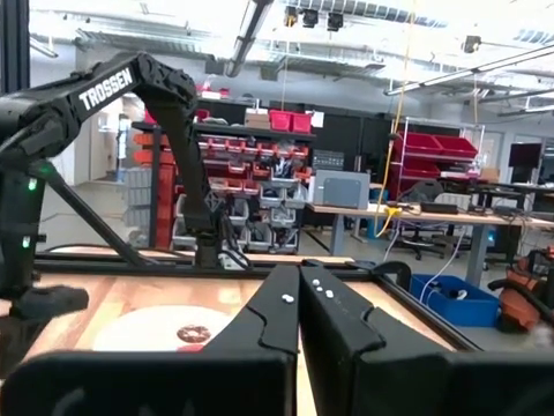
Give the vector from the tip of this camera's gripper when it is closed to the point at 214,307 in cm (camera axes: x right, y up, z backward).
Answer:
(-10.7, -14.2, -48.8)

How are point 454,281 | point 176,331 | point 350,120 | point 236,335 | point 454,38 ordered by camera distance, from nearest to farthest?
point 236,335
point 176,331
point 454,281
point 350,120
point 454,38

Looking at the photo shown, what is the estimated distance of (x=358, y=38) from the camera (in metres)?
4.411

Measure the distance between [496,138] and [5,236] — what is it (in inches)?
223.54

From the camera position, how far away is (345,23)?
13.829 feet

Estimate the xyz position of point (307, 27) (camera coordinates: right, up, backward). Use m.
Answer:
(0.328, 1.960, -4.058)

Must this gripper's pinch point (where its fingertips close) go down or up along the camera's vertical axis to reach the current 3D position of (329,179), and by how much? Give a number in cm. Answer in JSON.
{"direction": "up", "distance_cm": 18.6}

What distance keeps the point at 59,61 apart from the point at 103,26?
707 millimetres

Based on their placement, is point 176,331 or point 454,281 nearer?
point 176,331

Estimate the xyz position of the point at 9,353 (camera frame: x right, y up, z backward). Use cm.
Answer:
(-24.3, -13.2, -32.6)

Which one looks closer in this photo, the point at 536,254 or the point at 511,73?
the point at 536,254

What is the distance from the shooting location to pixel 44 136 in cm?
32.4

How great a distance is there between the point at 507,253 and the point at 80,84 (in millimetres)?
3904

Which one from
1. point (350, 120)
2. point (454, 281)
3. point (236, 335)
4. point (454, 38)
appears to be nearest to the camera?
point (236, 335)

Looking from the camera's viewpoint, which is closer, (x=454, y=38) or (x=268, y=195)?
(x=268, y=195)

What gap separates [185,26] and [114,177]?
6.613 feet

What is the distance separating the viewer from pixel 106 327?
0.460m

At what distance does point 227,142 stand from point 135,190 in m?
0.758

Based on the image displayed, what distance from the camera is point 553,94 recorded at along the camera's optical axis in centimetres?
478.9

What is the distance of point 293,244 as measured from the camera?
7.329 feet

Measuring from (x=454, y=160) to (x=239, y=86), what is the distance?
262.8cm

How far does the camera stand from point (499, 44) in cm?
422.4

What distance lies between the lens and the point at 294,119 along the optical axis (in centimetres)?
216.1

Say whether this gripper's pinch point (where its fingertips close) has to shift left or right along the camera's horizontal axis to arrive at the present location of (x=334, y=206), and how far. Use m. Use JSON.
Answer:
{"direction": "right", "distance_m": 0.331}

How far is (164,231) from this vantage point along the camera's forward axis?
2.309 meters

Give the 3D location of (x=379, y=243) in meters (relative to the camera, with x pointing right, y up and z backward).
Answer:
(0.988, -0.342, -3.668)

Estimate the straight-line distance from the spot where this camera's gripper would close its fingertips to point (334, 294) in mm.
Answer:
31
